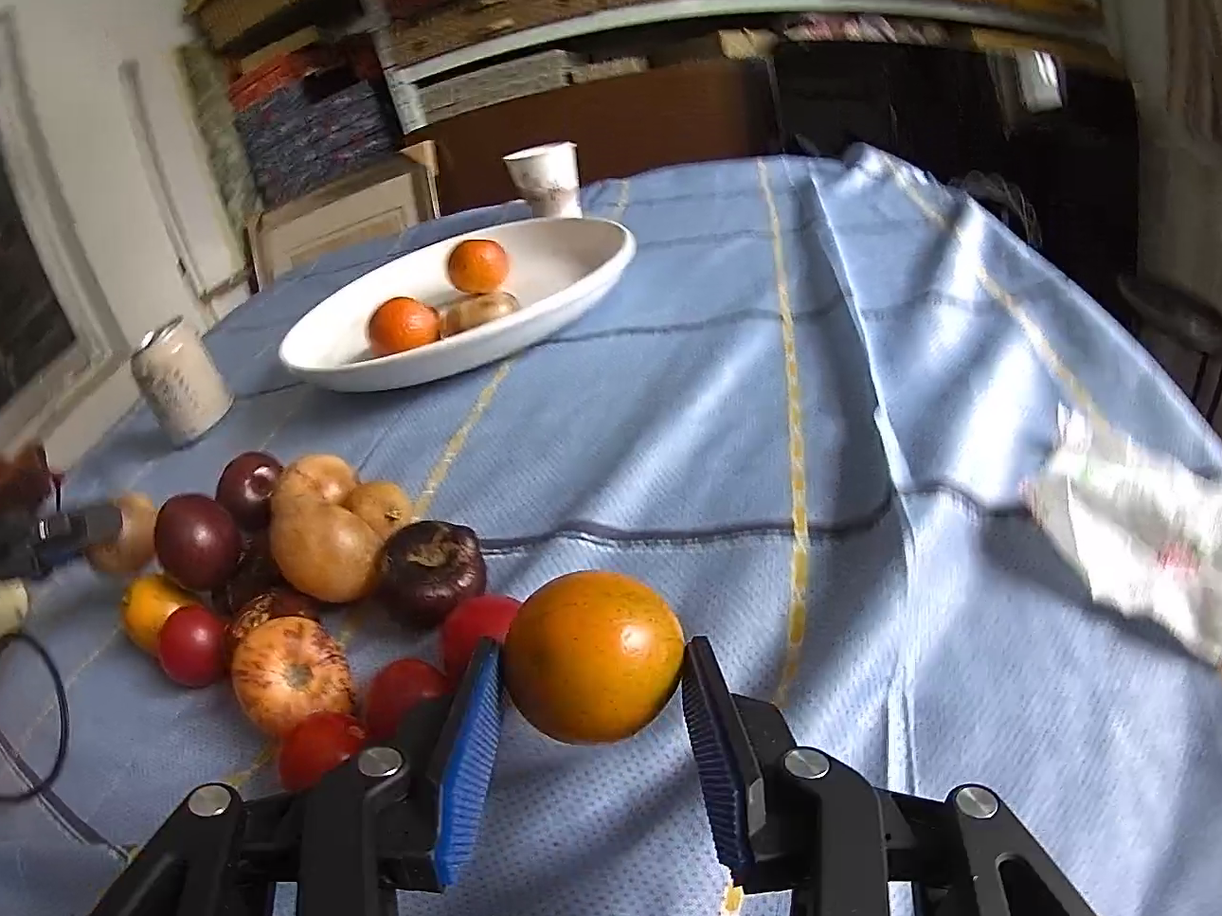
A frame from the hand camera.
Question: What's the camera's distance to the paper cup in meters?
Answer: 0.539

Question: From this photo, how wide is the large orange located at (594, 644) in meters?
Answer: 0.036

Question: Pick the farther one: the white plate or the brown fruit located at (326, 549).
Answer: white plate

